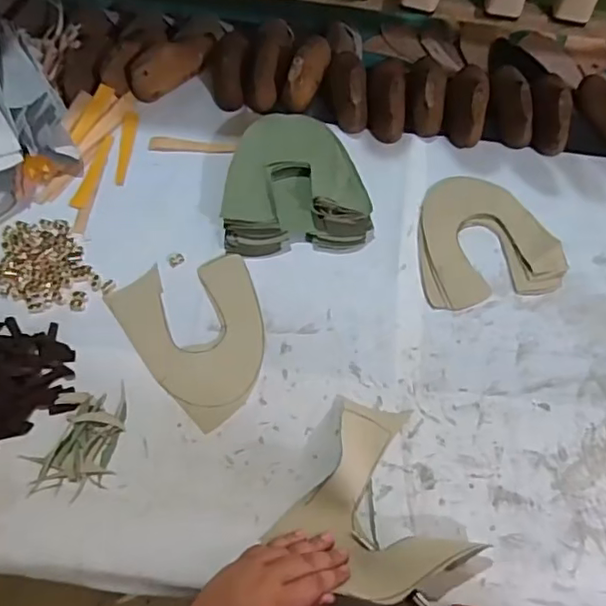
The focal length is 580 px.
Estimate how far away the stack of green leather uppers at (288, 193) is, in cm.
69.6
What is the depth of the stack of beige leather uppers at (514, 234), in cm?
69.1
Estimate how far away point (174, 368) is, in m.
0.63
